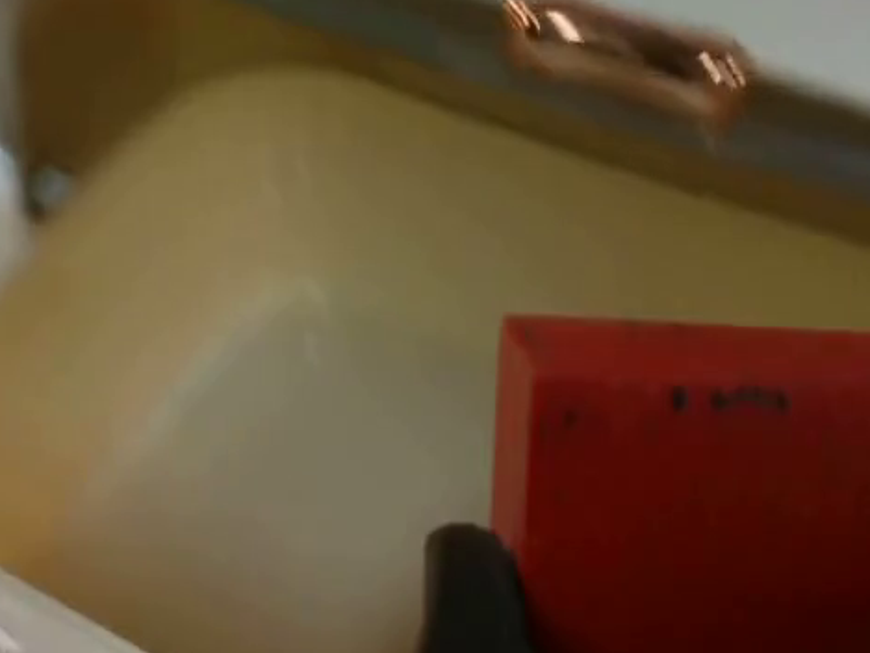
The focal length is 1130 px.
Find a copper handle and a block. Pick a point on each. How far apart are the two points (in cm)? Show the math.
Copper handle: at (627, 43), depth ≈ 22.5 cm
Block: at (707, 511), depth ≈ 10.3 cm
Difference in the image plane ≈ 7.5 cm
Depth difference = 22.5 - 10.3 = 12.2 cm
Straight-line distance = √(difference in the image plane² + depth difference²) = √(7.5² + 12.2²) = 14.3 cm
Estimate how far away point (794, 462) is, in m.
0.101
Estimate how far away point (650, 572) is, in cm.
10.6
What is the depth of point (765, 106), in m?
0.219
